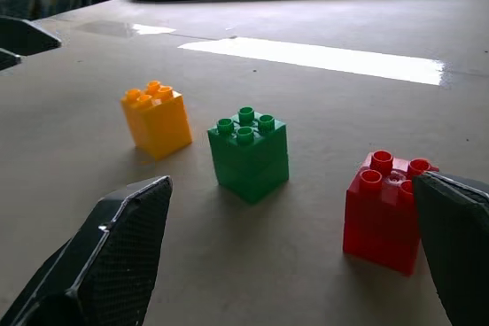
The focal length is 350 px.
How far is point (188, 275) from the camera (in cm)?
15.5
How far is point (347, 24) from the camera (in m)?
0.43
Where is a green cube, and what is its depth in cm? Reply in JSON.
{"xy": [249, 151], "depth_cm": 17.4}
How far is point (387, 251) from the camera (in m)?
0.14
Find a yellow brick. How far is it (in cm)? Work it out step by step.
Pixel: (155, 112)
Endpoints: (147, 88), (170, 153)
Apparent size = sqrt((170 - 147)^2 + (153 - 88)^2) = 69 px
Actual size: about 4.6 cm
Distance from the camera = focal length * actual size / apparent size = 350 * 4.6 / 69 = 23.3 cm
